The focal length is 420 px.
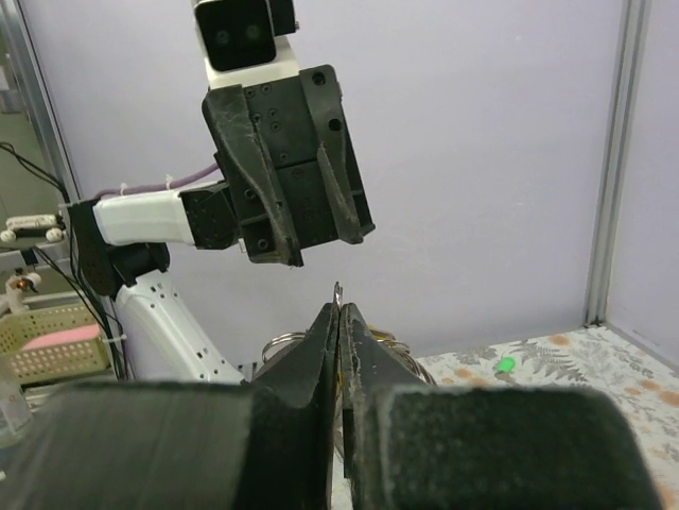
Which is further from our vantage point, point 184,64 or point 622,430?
point 184,64

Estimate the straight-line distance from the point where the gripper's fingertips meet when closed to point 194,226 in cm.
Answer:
28.1

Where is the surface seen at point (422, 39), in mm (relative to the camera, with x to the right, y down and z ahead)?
(137, -378, 709)

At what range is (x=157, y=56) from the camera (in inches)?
25.51

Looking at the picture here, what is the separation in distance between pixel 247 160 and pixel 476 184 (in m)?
0.68

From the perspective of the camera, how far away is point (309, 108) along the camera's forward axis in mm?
231

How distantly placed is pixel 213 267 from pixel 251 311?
0.386ft

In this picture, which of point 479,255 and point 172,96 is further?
point 479,255

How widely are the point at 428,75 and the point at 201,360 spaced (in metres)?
0.60

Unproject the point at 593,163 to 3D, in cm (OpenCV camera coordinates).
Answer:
(50.6, -19.5, 83.1)

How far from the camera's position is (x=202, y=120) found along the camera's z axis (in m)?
0.69

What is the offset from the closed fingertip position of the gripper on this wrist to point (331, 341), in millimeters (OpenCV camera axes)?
(-2, 2, -44)

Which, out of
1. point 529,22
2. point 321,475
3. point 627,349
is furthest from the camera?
point 627,349

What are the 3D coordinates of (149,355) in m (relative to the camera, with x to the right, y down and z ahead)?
(-0.386, 0.190, 0.821)

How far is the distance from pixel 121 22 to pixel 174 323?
18.50 inches

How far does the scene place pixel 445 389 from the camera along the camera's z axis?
3.4 centimetres

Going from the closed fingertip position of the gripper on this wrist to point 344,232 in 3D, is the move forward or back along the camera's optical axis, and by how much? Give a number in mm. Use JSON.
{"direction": "forward", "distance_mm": 55}

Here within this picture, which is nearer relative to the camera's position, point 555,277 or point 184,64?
point 184,64

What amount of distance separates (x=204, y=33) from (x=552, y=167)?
30.35 inches

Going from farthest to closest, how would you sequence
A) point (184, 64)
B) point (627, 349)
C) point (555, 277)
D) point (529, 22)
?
point (555, 277), point (627, 349), point (529, 22), point (184, 64)

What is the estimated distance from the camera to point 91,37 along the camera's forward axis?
62.7 cm

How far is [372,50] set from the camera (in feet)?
2.31

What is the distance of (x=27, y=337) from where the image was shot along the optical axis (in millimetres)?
1026

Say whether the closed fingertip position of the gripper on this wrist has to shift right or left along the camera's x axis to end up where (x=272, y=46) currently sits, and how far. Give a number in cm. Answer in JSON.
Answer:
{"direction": "left", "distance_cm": 4.2}

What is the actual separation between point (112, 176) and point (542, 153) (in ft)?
2.60

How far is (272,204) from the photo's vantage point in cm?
19.3

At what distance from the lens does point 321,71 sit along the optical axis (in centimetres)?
23.8
